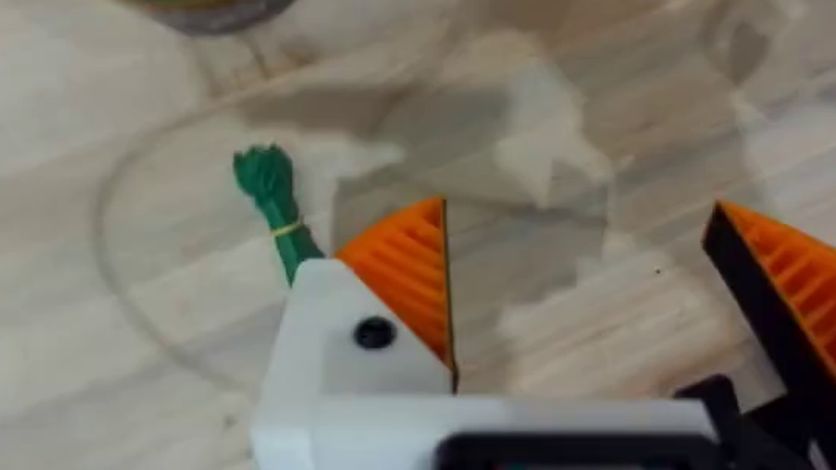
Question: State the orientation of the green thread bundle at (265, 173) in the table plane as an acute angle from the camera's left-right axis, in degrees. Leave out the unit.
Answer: 64

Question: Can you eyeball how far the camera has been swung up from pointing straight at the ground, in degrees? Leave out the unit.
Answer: 10

